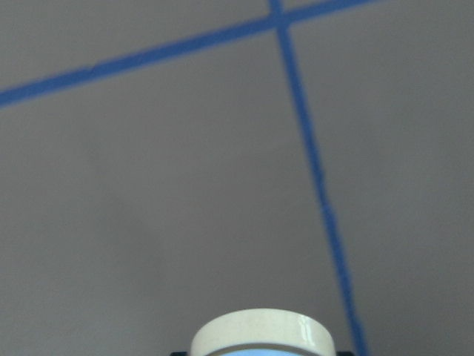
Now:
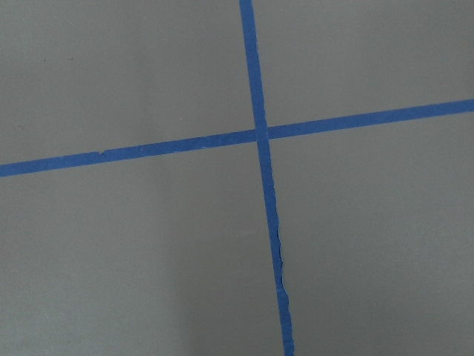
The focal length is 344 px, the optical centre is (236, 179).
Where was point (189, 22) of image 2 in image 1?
out of view
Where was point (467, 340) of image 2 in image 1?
out of view
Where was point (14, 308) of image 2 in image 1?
out of view
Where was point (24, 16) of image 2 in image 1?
out of view
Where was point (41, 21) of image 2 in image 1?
out of view
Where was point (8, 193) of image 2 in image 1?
out of view
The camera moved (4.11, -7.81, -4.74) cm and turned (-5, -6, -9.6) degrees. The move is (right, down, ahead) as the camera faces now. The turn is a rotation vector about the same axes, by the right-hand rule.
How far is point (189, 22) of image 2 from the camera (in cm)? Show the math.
Same point in image 1: out of view, so can't triangulate
Estimated depth ≈ 27.3 cm
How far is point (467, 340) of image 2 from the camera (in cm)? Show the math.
Same point in image 1: out of view, so can't triangulate
Estimated depth ≈ 31.9 cm
